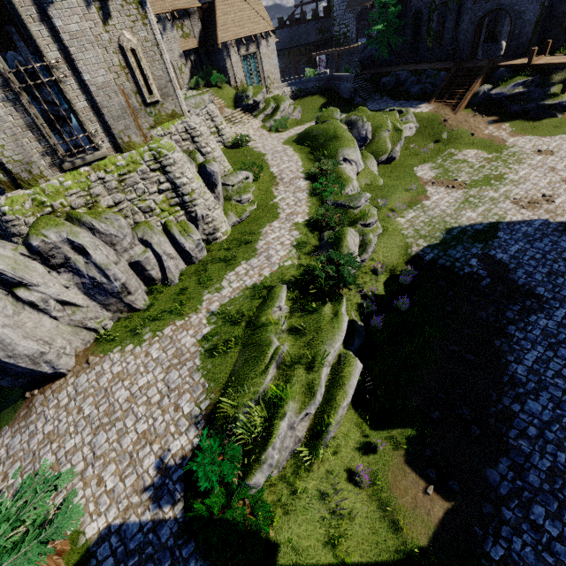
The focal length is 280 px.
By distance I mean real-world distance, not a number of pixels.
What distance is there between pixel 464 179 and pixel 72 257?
23.2 meters

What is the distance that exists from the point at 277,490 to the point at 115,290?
9.15 metres

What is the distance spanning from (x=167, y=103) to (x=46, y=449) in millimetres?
16299

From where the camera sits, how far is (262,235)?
14.9m

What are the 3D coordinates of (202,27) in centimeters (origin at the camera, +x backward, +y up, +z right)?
(-2967, 2675, -839)

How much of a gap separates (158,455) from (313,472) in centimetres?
459

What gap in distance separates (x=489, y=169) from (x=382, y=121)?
30.7 feet

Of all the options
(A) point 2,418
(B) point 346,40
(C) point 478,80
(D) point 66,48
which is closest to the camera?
(D) point 66,48

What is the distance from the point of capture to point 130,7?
12648mm

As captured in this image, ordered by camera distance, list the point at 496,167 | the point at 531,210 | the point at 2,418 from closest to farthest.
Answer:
the point at 2,418 → the point at 531,210 → the point at 496,167

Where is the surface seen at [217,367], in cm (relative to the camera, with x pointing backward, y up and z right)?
(-962, -287, -224)

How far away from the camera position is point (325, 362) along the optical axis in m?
8.95

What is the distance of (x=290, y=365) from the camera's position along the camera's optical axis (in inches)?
355

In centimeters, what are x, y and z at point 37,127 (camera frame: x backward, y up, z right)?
(-1035, 568, -898)

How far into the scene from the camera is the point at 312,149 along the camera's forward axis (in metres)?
21.2

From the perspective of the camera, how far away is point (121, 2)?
12.4 meters

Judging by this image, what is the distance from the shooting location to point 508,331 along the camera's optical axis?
442 inches

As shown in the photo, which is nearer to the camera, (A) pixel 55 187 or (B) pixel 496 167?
(A) pixel 55 187

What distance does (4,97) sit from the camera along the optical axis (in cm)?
955

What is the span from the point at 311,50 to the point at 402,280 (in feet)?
183

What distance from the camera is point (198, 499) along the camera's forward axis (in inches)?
293

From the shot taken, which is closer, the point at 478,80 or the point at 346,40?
the point at 478,80

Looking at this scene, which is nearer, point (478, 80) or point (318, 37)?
point (478, 80)
